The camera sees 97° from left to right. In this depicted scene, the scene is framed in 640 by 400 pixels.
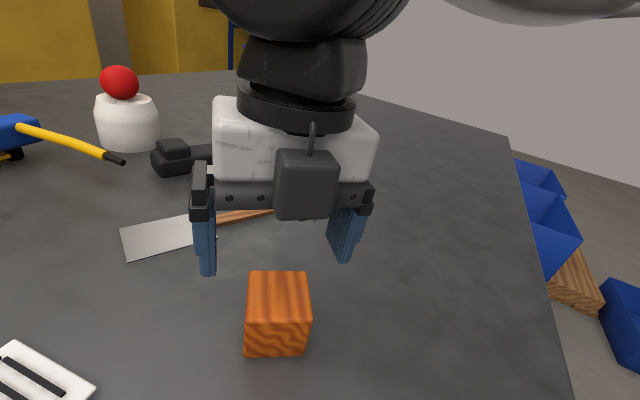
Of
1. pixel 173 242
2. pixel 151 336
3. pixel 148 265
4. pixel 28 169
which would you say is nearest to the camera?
pixel 151 336

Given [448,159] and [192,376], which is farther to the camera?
[448,159]

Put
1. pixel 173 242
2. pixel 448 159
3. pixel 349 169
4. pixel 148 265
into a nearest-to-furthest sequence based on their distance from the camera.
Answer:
pixel 349 169 < pixel 148 265 < pixel 173 242 < pixel 448 159

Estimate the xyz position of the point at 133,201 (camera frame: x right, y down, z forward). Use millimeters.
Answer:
(-286, 2, 439)

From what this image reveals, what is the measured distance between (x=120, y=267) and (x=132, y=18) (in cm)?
336.9

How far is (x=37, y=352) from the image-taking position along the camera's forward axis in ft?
0.800

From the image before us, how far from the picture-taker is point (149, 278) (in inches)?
12.97

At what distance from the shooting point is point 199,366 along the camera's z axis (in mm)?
261

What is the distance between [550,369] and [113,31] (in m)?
4.611

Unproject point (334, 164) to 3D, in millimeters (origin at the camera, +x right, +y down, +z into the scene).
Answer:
(8, -18, 148)

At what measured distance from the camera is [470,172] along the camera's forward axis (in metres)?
0.801

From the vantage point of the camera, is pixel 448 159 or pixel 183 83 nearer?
pixel 448 159

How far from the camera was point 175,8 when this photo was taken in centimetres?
248.0

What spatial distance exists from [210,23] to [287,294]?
3325 millimetres

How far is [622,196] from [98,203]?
5016mm

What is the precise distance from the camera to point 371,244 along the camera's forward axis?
45.4 centimetres

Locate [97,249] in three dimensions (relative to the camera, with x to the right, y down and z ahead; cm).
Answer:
(-27.3, 6.1, 35.1)

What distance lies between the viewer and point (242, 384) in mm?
255

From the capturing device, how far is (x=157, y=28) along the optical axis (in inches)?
103.50

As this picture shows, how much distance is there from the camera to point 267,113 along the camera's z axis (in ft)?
0.468

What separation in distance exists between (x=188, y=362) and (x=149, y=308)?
77 mm

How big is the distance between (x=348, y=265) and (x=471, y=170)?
59.4 cm

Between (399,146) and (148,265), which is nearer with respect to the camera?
(148,265)
